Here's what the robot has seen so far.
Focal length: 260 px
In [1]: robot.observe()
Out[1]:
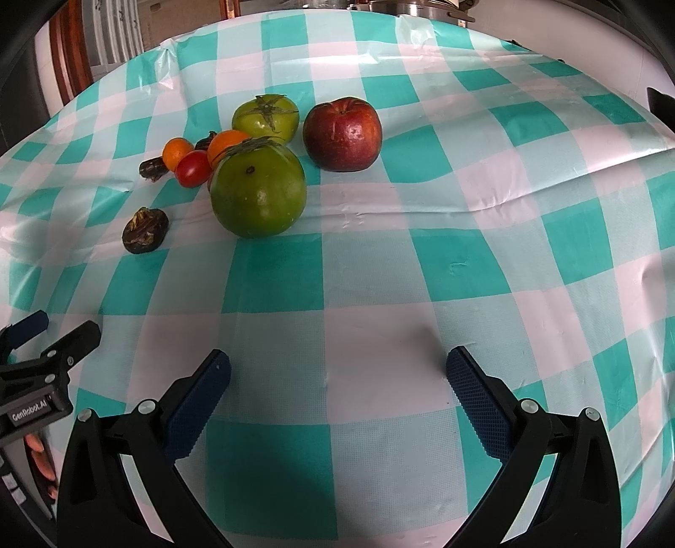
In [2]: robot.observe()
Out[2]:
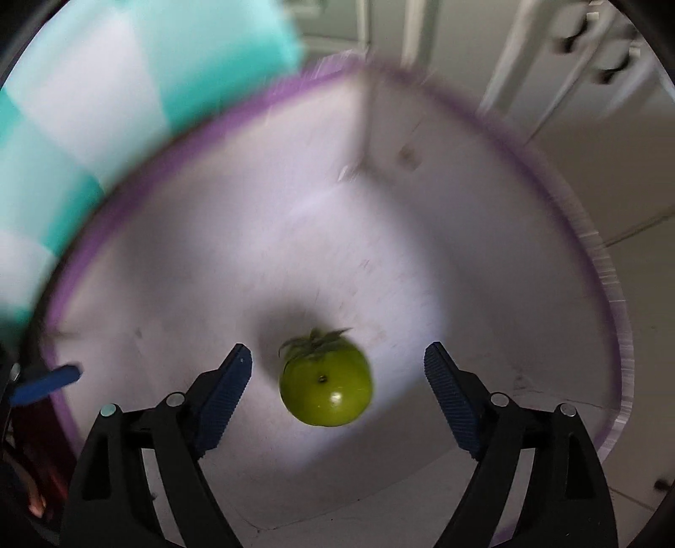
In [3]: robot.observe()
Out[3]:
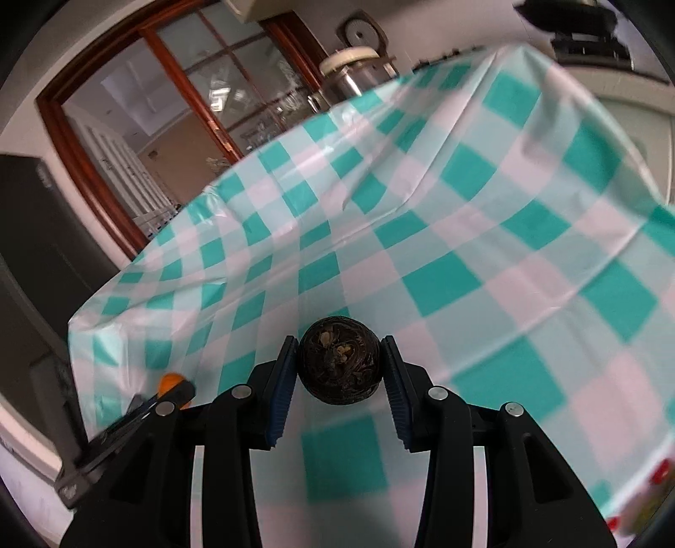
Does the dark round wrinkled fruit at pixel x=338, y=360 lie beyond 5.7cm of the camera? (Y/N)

Y

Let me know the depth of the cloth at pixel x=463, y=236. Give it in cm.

In this image, the depth of the cloth at pixel x=463, y=236 is roughly 23.2cm.

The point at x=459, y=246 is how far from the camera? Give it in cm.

The distance between the lens and the point at x=459, y=246 is 22.7cm.

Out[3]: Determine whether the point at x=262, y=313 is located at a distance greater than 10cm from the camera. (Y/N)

Y

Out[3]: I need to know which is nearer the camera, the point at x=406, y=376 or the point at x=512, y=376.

Of the point at x=406, y=376 and the point at x=512, y=376, the shallower in depth is the point at x=406, y=376.

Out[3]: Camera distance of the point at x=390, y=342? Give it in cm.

Along the camera's viewing axis, the point at x=390, y=342 is 11.1cm out.

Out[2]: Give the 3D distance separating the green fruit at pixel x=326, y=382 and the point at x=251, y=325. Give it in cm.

The vector from the green fruit at pixel x=326, y=382 to the point at x=251, y=325 has a length of 9.0cm.

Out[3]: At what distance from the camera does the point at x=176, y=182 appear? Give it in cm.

The point at x=176, y=182 has a depth from the camera of 344.7cm.

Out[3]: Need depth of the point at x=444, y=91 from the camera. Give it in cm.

From where the picture was taken, the point at x=444, y=91 is about 26.5cm away.

